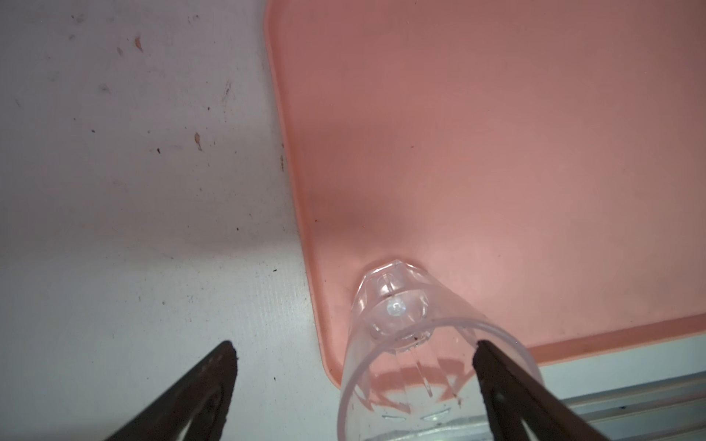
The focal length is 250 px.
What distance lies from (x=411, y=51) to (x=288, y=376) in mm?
233

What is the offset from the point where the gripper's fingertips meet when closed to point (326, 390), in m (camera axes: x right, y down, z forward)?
(-0.021, 0.075, 0.096)

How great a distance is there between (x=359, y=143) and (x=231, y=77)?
91 millimetres

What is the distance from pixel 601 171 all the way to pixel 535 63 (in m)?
0.087

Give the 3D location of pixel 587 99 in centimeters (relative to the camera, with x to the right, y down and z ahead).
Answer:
(16.1, -7.6, 17.1)

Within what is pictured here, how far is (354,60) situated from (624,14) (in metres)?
0.183

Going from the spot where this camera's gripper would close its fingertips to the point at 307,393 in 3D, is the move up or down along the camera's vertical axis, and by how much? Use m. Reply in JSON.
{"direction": "down", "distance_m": 0.077}

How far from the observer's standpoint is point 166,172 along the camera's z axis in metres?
0.164

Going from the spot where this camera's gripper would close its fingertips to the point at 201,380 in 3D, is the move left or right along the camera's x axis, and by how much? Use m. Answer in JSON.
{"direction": "left", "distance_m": 0.046}

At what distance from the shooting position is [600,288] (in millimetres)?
190

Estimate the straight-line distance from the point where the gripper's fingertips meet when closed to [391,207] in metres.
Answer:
0.100

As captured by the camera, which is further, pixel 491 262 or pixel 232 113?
pixel 491 262

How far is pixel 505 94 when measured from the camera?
167 mm

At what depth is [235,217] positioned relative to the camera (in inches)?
6.71

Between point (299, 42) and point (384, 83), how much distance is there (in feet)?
0.193

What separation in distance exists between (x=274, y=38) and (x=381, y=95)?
75 mm

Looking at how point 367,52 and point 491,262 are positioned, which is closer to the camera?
point 367,52

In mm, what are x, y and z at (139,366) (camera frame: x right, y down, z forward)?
(-157, 103, 181)

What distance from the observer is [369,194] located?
0.171 metres

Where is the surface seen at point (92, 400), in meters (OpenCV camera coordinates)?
(-0.193, 0.127, 0.182)

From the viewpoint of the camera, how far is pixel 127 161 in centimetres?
16.2

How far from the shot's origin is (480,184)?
0.572 feet

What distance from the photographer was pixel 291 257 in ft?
0.579

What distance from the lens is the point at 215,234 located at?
0.562 feet
